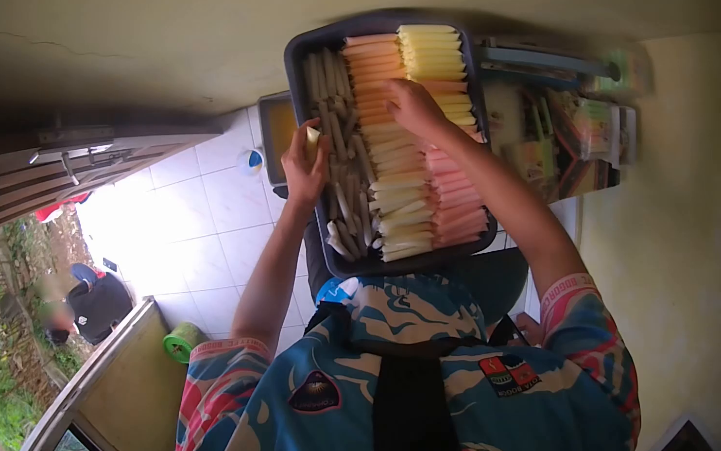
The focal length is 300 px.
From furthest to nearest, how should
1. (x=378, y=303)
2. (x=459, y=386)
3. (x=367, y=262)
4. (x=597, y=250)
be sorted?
(x=597, y=250)
(x=367, y=262)
(x=378, y=303)
(x=459, y=386)

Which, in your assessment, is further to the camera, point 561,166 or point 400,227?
point 561,166

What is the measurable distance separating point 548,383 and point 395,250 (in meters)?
0.441

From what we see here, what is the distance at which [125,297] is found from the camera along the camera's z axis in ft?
5.691

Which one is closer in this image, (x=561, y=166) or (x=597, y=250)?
(x=561, y=166)

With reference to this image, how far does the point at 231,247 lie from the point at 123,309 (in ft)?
4.186

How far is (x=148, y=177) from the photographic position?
128.3cm

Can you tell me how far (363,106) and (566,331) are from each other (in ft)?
1.750

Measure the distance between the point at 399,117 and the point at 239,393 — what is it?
453 mm

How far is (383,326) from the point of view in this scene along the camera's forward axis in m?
0.383

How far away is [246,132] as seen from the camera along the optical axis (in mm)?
1274

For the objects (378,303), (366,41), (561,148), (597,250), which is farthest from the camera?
(597,250)

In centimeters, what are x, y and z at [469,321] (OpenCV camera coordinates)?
(19.0, 16.9, 48.0)

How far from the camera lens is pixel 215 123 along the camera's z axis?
115.3 cm

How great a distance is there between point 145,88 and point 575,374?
3.280 ft

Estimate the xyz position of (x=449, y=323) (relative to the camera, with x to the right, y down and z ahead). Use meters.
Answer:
(0.135, 0.150, 0.423)

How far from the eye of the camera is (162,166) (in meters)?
1.280

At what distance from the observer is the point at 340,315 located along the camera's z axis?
437 mm

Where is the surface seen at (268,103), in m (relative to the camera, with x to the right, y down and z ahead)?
(-0.398, -0.527, 1.175)

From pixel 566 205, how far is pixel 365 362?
1.365 meters

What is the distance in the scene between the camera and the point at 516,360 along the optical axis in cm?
24.7

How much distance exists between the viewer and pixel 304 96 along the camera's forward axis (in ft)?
1.734

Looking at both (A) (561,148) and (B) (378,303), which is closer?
(B) (378,303)
